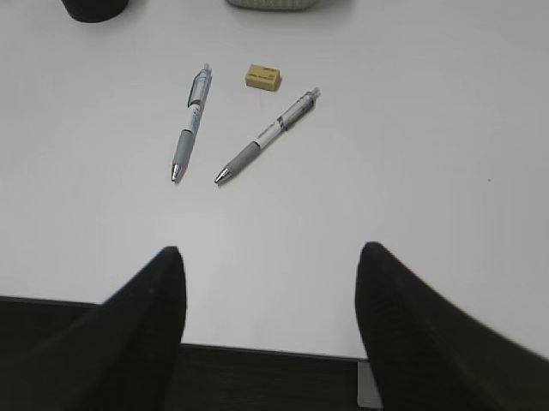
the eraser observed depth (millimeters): 434
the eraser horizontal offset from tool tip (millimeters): left 5
